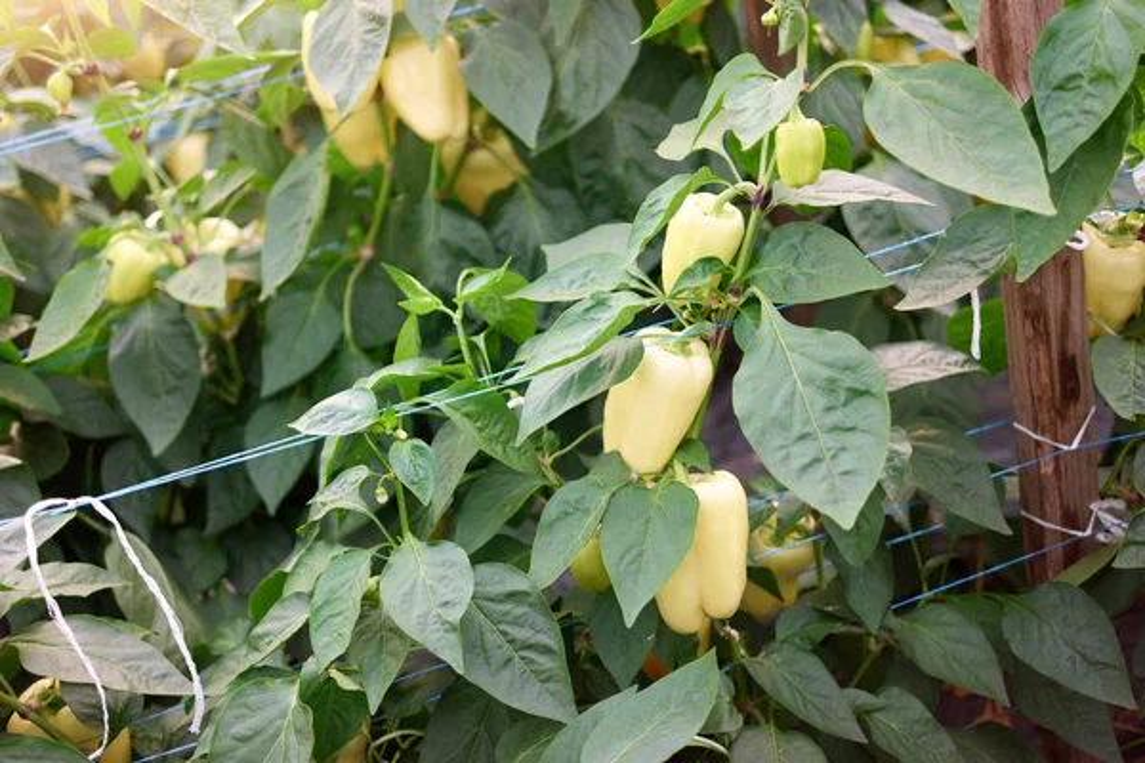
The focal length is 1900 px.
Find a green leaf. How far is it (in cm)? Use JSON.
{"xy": [815, 412], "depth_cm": 110.0}
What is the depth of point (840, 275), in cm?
115.5
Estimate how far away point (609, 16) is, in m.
1.483
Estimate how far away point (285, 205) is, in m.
1.553
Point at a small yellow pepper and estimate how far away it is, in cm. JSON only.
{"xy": [710, 557], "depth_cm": 121.2}
